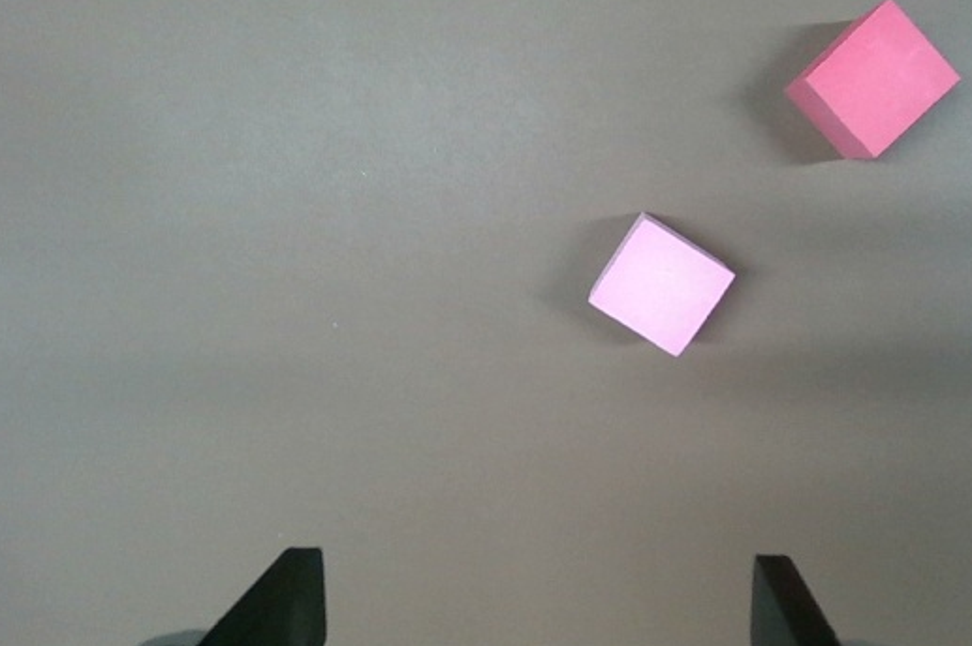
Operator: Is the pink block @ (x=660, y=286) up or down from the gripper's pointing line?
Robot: up
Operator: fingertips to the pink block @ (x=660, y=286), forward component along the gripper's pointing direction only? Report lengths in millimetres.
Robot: 270 millimetres
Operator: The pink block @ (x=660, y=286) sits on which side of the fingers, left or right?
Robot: right
